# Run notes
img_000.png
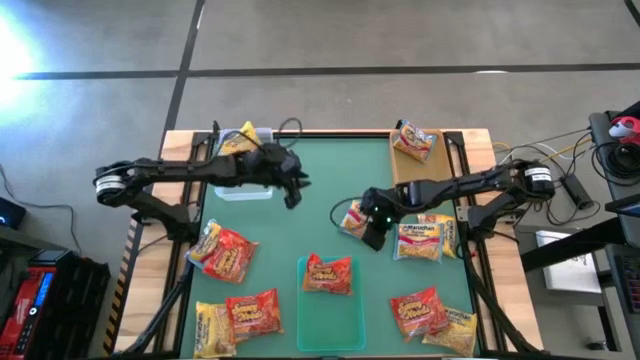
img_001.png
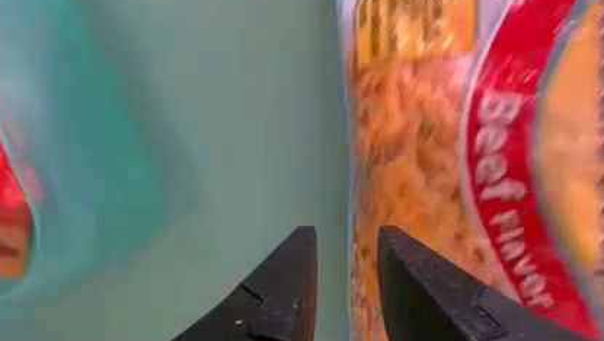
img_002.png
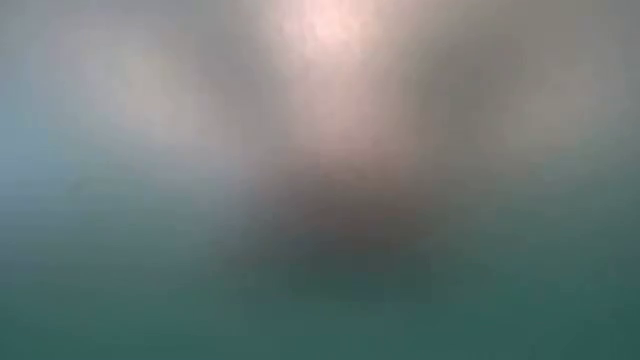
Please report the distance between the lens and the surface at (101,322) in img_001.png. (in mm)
209 millimeters
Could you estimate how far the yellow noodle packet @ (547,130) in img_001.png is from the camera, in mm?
111 millimeters
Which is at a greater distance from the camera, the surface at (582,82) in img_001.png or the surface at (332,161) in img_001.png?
the surface at (332,161) in img_001.png
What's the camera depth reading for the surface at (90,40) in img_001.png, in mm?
203 millimeters
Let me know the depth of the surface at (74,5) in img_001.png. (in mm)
205 millimeters
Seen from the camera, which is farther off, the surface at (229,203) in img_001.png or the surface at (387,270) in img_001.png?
the surface at (229,203) in img_001.png
